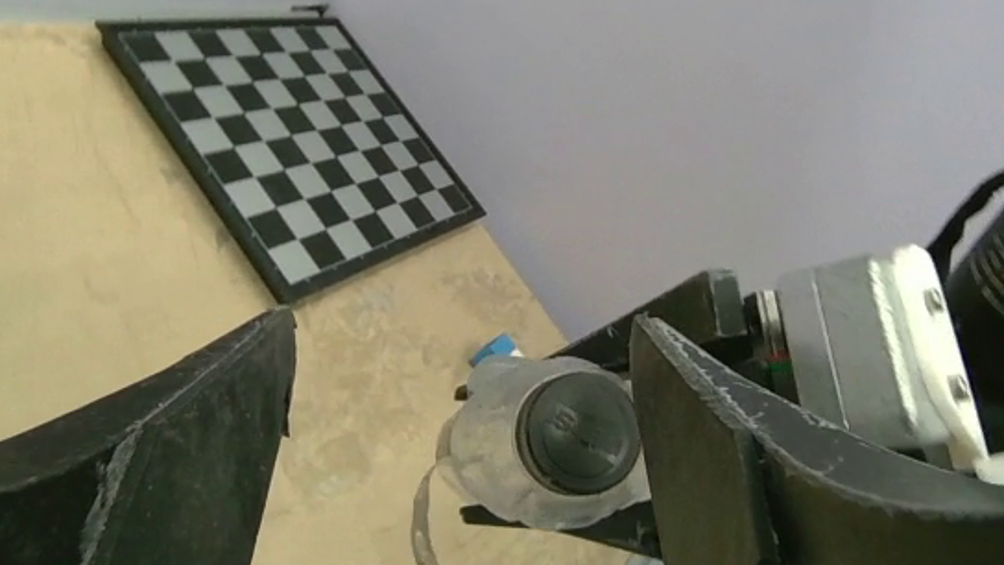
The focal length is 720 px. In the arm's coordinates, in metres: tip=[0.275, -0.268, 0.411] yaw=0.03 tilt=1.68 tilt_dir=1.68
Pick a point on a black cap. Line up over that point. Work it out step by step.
Black cap: at (576, 423)
Spot straight below the gripper: below the image
Error right in the image ~ 0.045 m
Error up in the image ~ 0.003 m
Image right, in the arm's axes = (cos(yaw), sin(yaw)) = (cos(0.03), sin(0.03)) = (1.000, 0.030)
Image up, in the arm's axes = (-sin(yaw), cos(yaw)) = (-0.030, 1.000)
Move = error right * image right + error up * image up = 0.045 * (1.000, 0.030) + 0.003 * (-0.030, 1.000) = (0.045, 0.004) m
New position = tip + move = (0.275, -0.268) + (0.045, 0.004) = (0.320, -0.264) m
Distance to move = sqrt(0.045**2 + 0.004**2) = 0.045 m
Lined up before moving (within 0.02 m)? 0.045 >= 0.02, so no
